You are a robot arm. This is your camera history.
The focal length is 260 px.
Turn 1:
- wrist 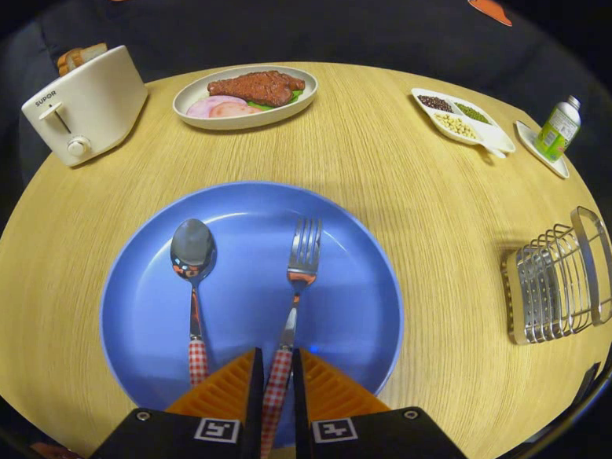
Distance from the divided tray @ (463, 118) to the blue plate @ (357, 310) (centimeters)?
~36.0 centimetres
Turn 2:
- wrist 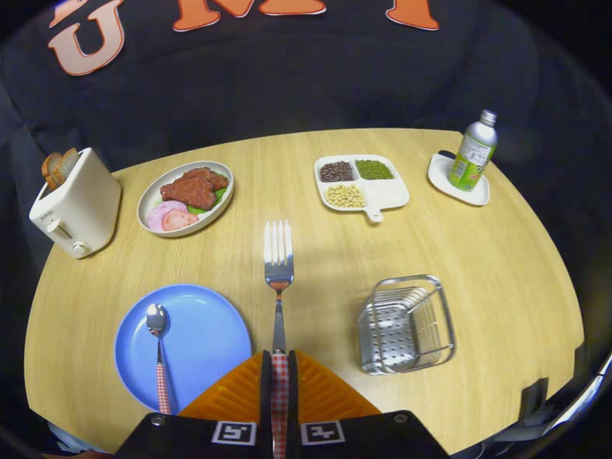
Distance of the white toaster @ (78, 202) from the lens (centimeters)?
~31.4 centimetres
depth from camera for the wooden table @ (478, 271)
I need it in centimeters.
~31.9 centimetres
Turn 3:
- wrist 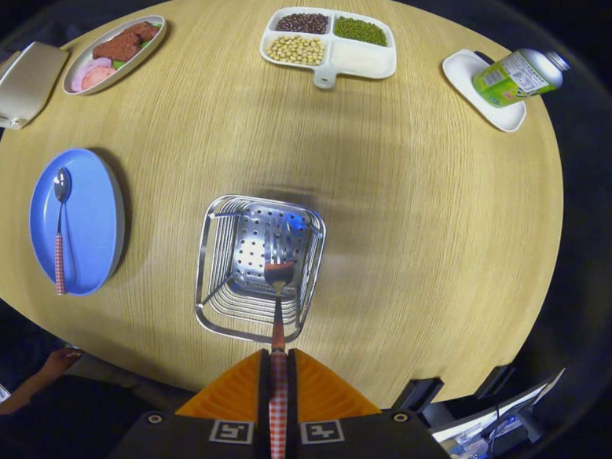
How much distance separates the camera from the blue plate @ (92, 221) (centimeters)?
~23.8 centimetres
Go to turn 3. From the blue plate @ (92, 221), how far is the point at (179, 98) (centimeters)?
~20.2 centimetres
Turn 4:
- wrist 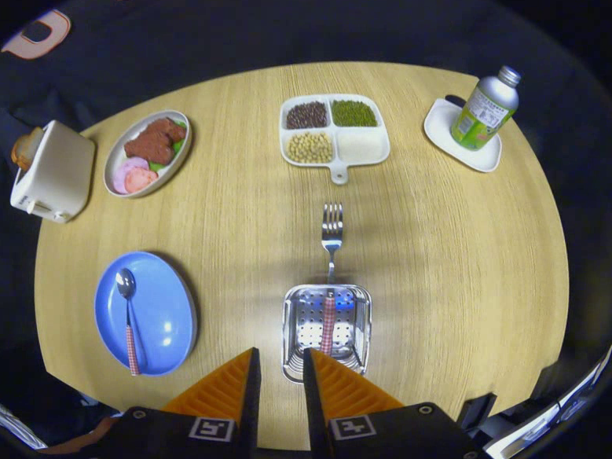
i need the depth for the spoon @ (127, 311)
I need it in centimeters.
~30.2 centimetres
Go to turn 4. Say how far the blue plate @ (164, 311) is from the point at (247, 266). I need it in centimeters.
~14.7 centimetres
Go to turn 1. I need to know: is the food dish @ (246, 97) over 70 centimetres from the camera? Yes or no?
No
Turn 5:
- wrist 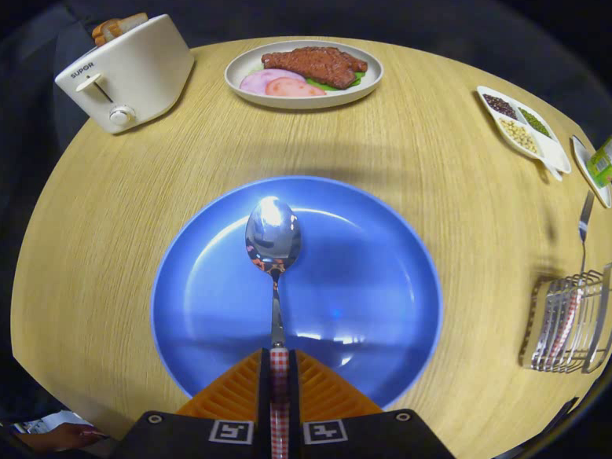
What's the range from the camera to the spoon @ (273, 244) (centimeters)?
~17.4 centimetres
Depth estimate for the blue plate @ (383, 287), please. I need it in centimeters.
~17.5 centimetres
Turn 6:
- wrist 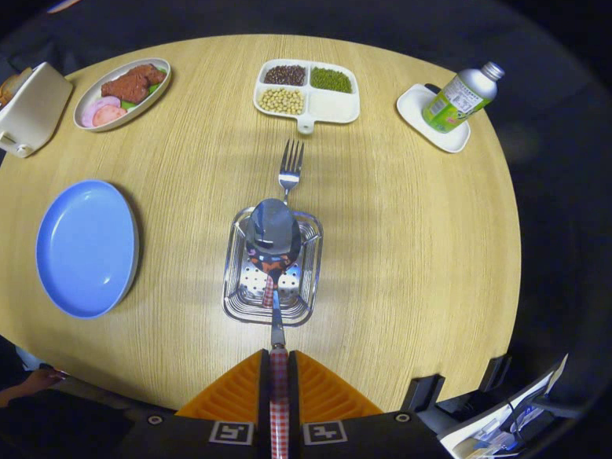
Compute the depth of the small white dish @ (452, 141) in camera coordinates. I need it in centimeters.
~36.2 centimetres
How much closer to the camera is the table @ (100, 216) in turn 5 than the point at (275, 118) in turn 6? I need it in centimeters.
10.8 centimetres
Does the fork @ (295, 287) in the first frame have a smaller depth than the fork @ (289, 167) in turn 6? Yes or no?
Yes
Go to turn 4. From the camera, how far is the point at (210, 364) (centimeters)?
~28.4 centimetres
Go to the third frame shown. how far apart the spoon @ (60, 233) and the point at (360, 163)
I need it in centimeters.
~39.5 centimetres
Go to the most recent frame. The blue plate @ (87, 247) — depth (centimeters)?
~26.1 centimetres
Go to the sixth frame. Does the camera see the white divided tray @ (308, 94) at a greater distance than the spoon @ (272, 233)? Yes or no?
Yes
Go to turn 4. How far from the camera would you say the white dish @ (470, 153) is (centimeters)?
~33.0 centimetres
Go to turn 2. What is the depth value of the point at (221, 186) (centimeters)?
~46.3 centimetres
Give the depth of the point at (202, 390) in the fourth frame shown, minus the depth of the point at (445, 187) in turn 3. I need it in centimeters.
-16.1 centimetres
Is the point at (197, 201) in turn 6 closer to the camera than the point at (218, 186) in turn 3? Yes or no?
No
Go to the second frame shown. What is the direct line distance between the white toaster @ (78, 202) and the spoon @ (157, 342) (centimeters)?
~30.7 centimetres
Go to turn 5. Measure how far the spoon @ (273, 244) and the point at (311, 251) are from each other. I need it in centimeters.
~3.1 centimetres
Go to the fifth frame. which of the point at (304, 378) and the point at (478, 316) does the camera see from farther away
The point at (478, 316)
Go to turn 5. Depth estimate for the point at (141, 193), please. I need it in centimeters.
~23.3 centimetres
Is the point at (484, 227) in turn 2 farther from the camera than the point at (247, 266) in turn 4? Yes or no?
Yes
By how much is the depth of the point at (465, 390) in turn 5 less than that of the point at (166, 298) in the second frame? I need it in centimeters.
16.5 centimetres
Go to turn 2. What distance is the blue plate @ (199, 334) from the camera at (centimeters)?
~28.3 centimetres
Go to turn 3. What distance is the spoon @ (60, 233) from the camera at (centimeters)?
~23.3 centimetres
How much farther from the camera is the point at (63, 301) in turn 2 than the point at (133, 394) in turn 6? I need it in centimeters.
8.2 centimetres
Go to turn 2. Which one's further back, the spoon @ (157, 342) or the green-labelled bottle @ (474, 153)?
The green-labelled bottle
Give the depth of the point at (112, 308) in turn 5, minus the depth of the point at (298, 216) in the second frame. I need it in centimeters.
-23.2 centimetres
